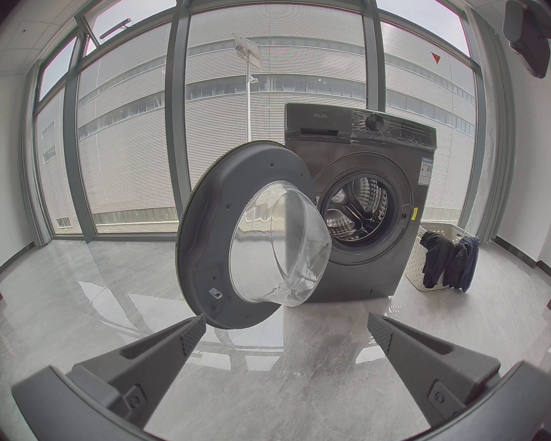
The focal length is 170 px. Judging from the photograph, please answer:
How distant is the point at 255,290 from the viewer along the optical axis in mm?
337

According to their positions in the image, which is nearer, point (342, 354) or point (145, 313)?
point (342, 354)

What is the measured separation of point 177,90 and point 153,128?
0.372 meters

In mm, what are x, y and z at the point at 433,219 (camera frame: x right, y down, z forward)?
(1724, -34, 1445)

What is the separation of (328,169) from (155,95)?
59.55 inches

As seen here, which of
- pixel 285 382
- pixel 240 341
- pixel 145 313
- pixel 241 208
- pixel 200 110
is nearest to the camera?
pixel 241 208

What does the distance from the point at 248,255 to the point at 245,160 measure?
0.559 feet

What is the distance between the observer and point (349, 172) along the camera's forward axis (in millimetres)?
552

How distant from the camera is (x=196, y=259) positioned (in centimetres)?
24.5

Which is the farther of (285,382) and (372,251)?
(372,251)

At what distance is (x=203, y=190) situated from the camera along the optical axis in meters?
0.249

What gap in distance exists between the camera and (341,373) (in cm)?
44.8

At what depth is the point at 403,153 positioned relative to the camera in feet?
1.646

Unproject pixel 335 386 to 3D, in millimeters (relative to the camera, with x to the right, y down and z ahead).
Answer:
(197, 556, 404)

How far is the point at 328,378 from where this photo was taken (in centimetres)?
43.6

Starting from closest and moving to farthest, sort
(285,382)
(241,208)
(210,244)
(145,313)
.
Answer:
(210,244), (241,208), (285,382), (145,313)

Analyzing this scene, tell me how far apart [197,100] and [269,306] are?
1.460m

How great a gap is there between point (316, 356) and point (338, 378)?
11.8cm

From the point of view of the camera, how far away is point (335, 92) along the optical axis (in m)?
1.066

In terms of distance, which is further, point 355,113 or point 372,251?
point 372,251

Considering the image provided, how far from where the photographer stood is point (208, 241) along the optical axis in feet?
0.828

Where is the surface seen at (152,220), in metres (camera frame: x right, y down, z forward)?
(-1.184, -0.017, 1.452)

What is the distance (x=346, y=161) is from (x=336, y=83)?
98.8 centimetres
